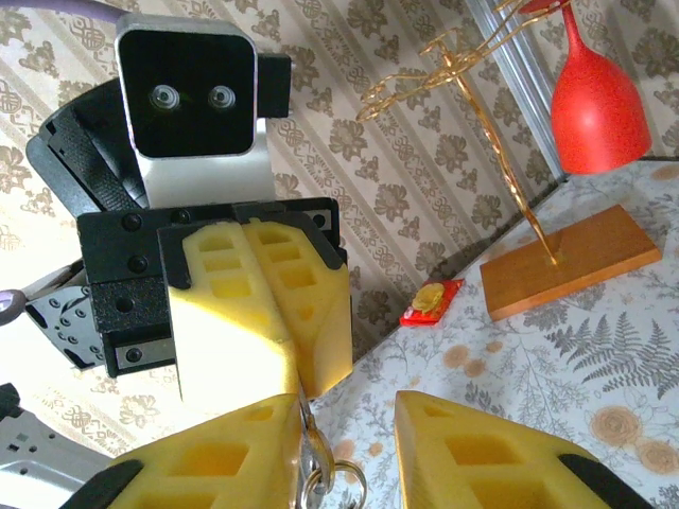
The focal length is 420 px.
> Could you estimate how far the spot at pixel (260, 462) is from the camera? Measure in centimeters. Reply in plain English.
The camera's distance to the spot at pixel (260, 462) comes out to 6 centimeters.
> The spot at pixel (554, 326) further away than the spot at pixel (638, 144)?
Yes.
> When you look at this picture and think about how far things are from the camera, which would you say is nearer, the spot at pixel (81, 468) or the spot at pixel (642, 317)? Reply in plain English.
When the spot at pixel (81, 468) and the spot at pixel (642, 317) are compared by distance to the camera, the closer is the spot at pixel (81, 468).
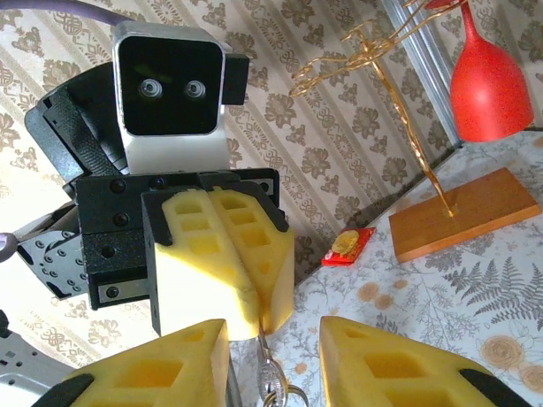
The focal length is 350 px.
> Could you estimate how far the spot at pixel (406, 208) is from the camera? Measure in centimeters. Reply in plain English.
The camera's distance to the spot at pixel (406, 208) comes out to 69 centimeters.
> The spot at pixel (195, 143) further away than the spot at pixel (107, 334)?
No.
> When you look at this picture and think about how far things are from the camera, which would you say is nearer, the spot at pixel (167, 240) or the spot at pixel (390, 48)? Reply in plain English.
When the spot at pixel (167, 240) and the spot at pixel (390, 48) are compared by distance to the camera, the closer is the spot at pixel (167, 240).
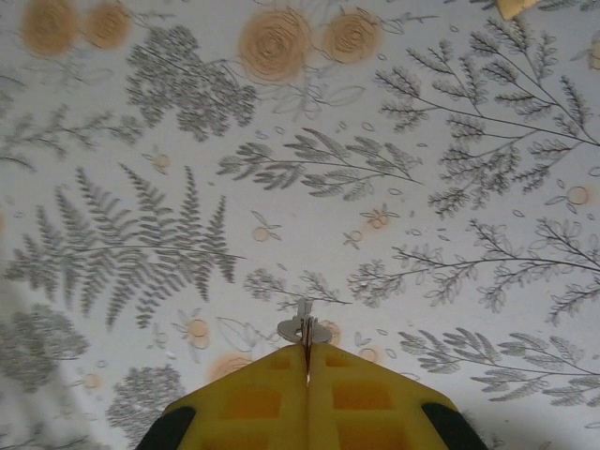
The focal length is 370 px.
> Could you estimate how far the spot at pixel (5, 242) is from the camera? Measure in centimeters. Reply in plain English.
The camera's distance to the spot at pixel (5, 242) comes out to 24 centimeters.
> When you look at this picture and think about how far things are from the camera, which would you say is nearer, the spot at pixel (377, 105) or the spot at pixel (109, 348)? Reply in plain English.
When the spot at pixel (377, 105) and the spot at pixel (109, 348) are compared by distance to the camera, the closer is the spot at pixel (377, 105).
